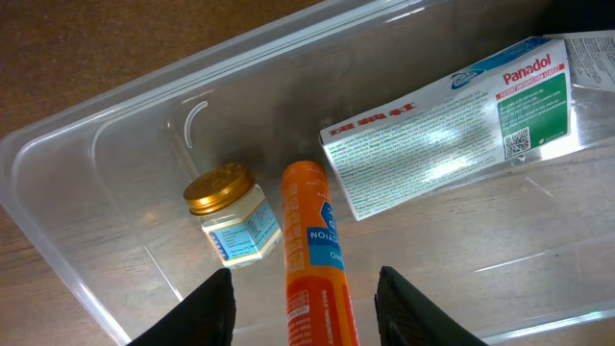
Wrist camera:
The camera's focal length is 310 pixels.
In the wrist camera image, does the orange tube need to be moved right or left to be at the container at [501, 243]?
Right

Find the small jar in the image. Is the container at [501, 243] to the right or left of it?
Right

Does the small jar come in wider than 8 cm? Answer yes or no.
No

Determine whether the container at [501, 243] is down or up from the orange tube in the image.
Down

